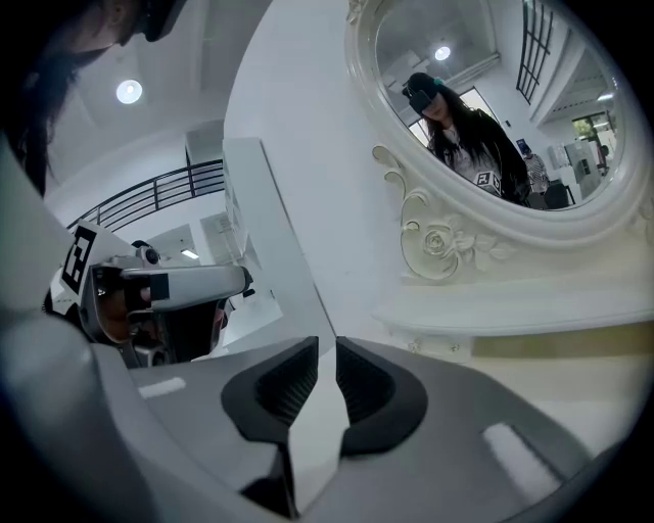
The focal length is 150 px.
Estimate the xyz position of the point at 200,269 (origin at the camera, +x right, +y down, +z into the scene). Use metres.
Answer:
(-0.096, 0.006, 0.097)

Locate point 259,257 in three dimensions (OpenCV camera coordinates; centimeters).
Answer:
(-37.4, -1.9, 80.0)

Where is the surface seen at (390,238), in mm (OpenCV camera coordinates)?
(176, -64, 408)

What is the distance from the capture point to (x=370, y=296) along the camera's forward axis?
1.860 ft

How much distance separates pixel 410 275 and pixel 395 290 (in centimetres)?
13.2

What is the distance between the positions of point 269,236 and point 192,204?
9.200 feet

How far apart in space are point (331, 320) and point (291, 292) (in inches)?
12.39

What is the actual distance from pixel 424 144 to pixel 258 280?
158.7 cm

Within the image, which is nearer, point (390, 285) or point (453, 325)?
point (453, 325)

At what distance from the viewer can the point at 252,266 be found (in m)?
1.417

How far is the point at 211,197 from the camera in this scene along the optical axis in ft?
8.039

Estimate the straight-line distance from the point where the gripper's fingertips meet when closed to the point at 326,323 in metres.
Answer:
0.924

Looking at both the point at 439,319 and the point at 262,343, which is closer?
the point at 439,319

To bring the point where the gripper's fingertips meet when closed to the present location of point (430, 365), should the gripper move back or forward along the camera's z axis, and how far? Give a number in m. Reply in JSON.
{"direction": "back", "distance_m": 0.046}

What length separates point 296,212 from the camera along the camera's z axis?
809mm

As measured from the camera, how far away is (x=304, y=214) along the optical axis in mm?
754

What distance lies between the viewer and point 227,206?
1.386 m

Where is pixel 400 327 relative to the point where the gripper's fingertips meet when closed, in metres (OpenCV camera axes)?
(0.131, 0.060, 0.133)

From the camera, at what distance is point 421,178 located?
23.3 centimetres

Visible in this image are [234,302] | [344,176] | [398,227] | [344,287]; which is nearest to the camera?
[398,227]

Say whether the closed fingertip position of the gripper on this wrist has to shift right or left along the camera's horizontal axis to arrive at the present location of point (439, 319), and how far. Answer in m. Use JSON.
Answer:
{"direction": "right", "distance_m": 0.180}

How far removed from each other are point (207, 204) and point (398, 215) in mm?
3344

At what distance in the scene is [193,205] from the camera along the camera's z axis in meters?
2.282

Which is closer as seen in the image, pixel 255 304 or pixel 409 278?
pixel 409 278

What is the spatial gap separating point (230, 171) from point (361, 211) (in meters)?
0.838

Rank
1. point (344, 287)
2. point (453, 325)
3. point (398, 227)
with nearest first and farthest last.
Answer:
point (453, 325) → point (398, 227) → point (344, 287)

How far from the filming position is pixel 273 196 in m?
0.870
